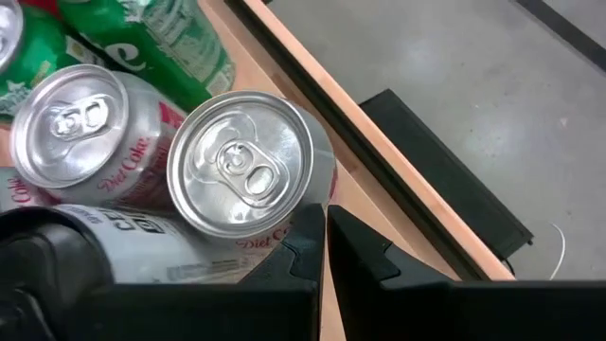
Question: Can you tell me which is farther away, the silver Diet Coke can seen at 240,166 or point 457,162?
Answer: point 457,162

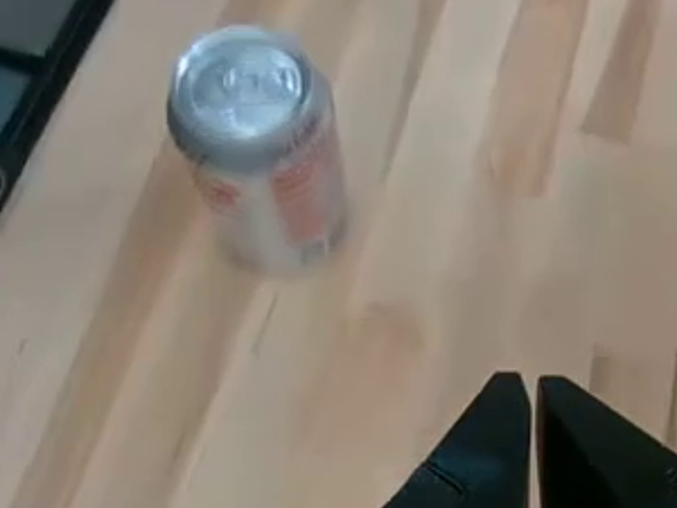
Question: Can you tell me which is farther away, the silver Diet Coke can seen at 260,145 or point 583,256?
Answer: point 583,256

